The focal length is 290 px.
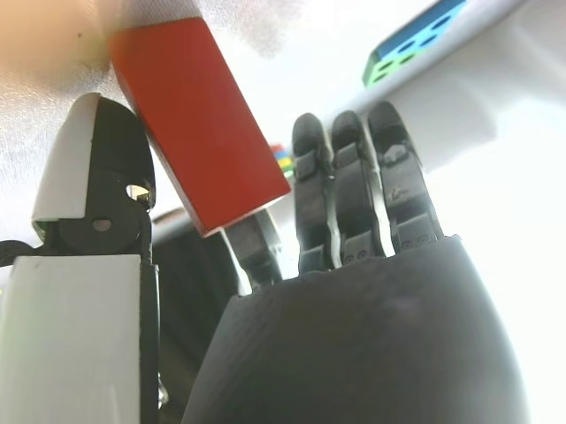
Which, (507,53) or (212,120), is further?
(507,53)

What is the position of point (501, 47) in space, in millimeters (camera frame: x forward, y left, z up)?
(269, -187, 168)

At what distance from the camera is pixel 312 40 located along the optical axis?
0.137 metres

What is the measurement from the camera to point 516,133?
0.940ft

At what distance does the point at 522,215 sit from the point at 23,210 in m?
0.429

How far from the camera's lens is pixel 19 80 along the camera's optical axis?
7.6 cm

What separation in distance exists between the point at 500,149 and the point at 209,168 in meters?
0.325

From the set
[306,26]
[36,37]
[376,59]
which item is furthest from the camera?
[376,59]

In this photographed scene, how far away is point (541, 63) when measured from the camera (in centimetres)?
24.5

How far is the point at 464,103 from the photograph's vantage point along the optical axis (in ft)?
1.007

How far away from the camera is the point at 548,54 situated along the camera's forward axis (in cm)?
23.9

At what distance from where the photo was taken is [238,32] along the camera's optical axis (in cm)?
10.5

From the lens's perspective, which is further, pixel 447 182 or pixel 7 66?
pixel 447 182

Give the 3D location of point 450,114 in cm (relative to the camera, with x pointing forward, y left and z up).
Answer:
(31.9, -16.2, 12.2)

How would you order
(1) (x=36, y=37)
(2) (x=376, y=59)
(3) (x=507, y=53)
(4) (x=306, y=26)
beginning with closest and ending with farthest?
(1) (x=36, y=37)
(4) (x=306, y=26)
(2) (x=376, y=59)
(3) (x=507, y=53)

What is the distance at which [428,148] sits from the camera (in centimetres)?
34.6

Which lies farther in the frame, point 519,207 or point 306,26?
point 519,207

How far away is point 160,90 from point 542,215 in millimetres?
367

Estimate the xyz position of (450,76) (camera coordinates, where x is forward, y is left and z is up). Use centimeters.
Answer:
(30.9, -15.8, 15.9)

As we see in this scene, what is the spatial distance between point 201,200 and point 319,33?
10.2 centimetres

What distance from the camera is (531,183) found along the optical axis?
0.297 m

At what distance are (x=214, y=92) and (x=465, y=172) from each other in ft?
1.076

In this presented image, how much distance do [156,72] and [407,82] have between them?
326 mm
